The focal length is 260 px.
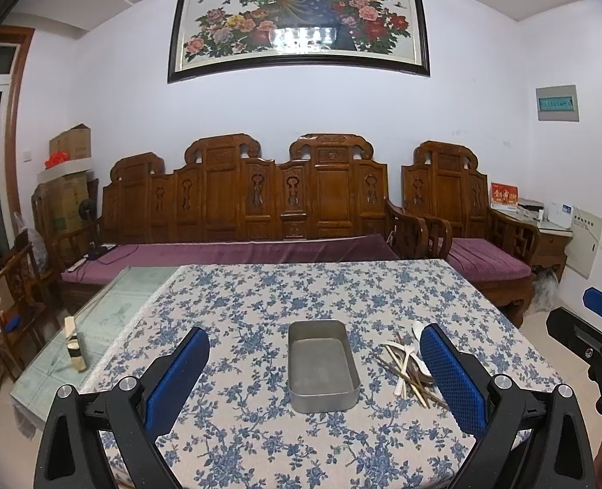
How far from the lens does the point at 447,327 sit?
1.875ft

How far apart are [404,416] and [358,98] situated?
1.67 metres

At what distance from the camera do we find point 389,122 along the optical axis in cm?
149.8

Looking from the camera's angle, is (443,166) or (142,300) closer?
(142,300)

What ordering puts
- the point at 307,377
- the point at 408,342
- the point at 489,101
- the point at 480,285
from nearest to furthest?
the point at 307,377 < the point at 408,342 < the point at 480,285 < the point at 489,101

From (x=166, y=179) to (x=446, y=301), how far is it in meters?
1.76

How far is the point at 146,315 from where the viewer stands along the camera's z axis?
2.132 ft

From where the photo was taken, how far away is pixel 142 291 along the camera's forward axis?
78.3 cm

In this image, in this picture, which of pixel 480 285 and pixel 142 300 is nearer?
pixel 142 300

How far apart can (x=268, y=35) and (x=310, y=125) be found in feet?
2.40

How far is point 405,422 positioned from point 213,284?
700 millimetres

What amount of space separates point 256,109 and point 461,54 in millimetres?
1591

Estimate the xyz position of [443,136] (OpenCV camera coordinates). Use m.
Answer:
(0.972, -0.759, 1.496)

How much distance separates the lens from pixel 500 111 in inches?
54.31

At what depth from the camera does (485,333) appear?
20.43 inches

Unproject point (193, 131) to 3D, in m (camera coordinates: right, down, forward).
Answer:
(-0.730, -0.764, 1.546)

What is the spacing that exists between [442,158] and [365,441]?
1729 mm

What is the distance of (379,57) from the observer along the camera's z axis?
1345 millimetres

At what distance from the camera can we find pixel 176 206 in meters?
1.61

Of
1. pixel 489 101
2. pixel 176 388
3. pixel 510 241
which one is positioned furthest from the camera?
pixel 489 101

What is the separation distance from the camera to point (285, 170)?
1.58m

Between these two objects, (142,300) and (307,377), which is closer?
(307,377)

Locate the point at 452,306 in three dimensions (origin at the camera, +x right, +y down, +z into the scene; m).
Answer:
(0.444, 0.179, 0.657)
